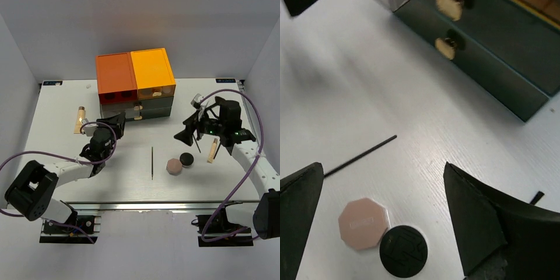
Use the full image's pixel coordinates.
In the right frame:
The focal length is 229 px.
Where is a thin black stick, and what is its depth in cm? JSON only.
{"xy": [360, 155], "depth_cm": 36.4}
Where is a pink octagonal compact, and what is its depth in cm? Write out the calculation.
Position in the image: (363, 222)
Edges: (348, 245), (376, 202)
Size in pixels = √((376 - 348)² + (245 - 202)²) = 51 px
Real size ≈ 6.6 cm
Depth = focal length · real size / size in pixels = 229 · 6.6 / 51 = 29.6 cm
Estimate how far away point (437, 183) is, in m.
0.335
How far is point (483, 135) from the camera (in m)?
0.349
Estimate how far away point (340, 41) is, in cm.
45.1
